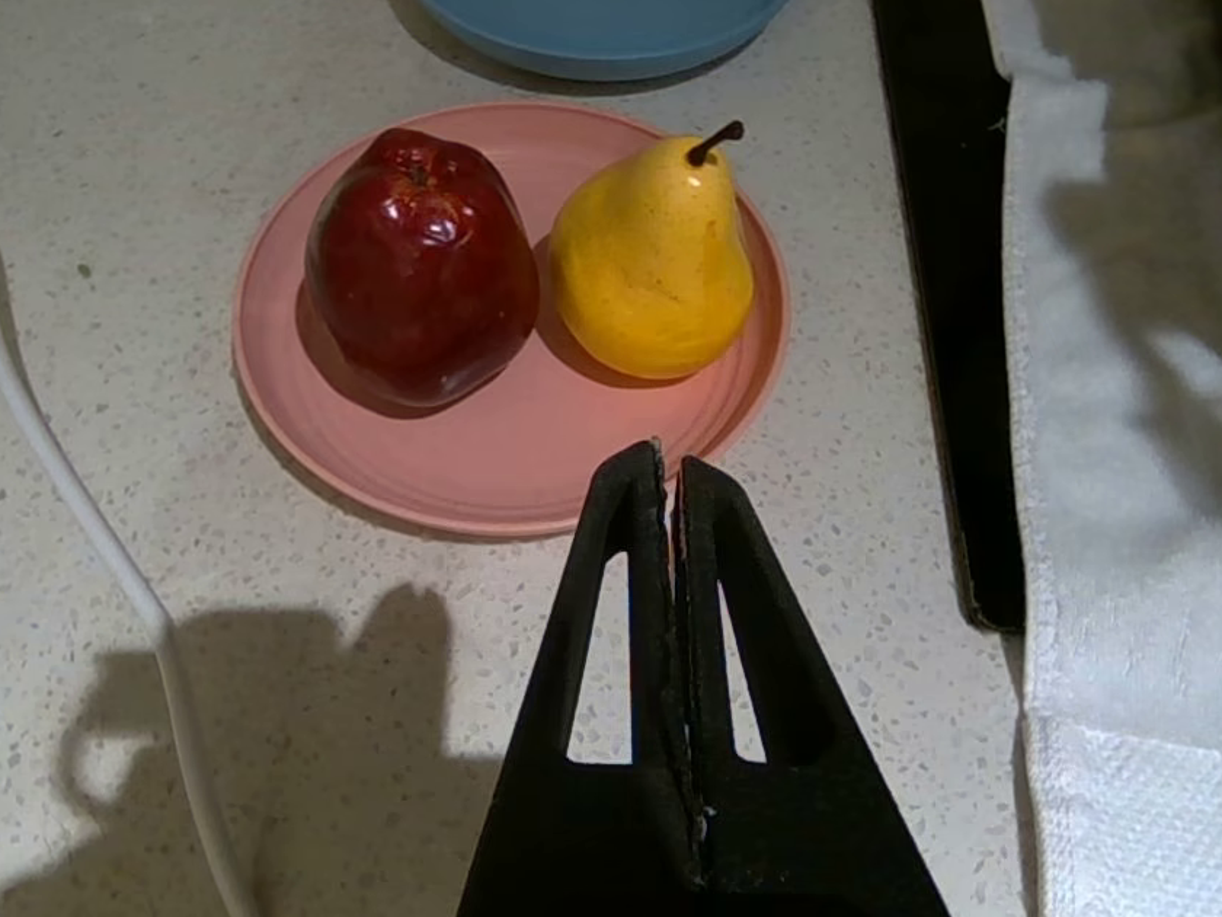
**Question:** Answer down or up: on screen, which way is the pink plate near (476,467) from the yellow pear?
**Answer:** down

**Question:** Does the yellow pear appear to the left or to the right of the red apple in the frame?
**Answer:** right

**Question:** Which way, up or down in the image, would the pink plate near (476,467) have to slide to end up at the red apple?
**Answer:** up

**Question:** Given a 1 inch finger opening, is the yellow pear narrow enough? Write 1 for yes and 0 for no.
**Answer:** 0

**Question:** Would you say the red apple is wider than 2 inches? Write 1 for yes and 0 for no.
**Answer:** 1

